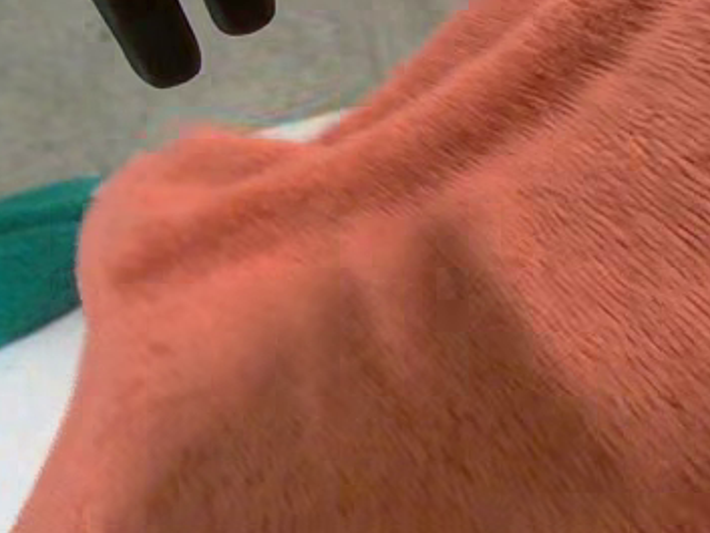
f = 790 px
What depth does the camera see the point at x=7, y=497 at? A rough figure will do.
The point at x=7, y=497 sits about 22 cm away.
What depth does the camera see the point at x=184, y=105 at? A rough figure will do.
The point at x=184, y=105 sits about 66 cm away.
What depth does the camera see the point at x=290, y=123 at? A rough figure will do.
The point at x=290, y=123 sits about 68 cm away.
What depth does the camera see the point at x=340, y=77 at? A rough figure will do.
The point at x=340, y=77 sits about 68 cm away.
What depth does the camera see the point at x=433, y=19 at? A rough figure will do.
The point at x=433, y=19 sits about 67 cm away.
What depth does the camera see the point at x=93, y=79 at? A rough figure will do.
The point at x=93, y=79 sits about 64 cm away.
